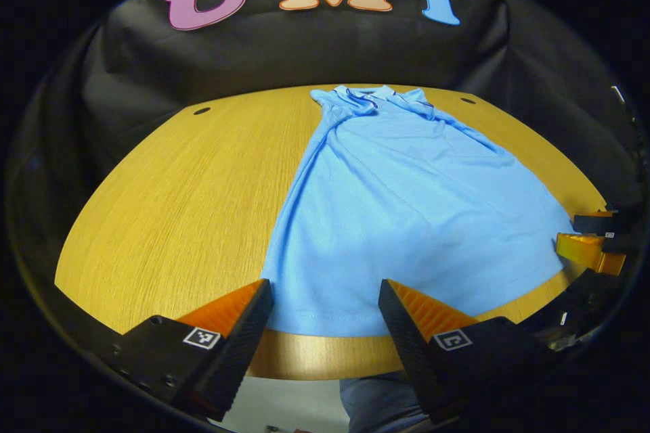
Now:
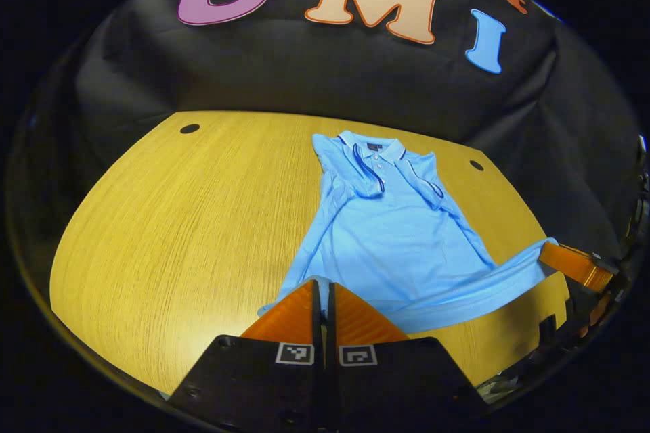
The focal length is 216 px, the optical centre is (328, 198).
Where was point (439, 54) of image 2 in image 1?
[400, 17]
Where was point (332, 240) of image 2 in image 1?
[338, 140]
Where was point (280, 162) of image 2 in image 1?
[285, 110]
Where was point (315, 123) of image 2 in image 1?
[313, 87]
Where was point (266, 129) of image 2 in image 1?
[269, 98]
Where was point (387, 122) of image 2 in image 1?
[377, 80]
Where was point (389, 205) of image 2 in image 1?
[386, 117]
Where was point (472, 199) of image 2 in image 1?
[468, 117]
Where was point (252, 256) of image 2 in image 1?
[267, 159]
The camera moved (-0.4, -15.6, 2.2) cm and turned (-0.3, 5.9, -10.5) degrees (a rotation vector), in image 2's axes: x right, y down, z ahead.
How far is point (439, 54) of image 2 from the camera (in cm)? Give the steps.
Match in image 1: (400, 17)
Lens distortion: too large to triangulate
Estimated depth ~ 39.7 cm
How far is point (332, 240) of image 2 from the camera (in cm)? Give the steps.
Match in image 1: (338, 140)
Lens distortion: too large to triangulate
Estimated depth ~ 27.1 cm
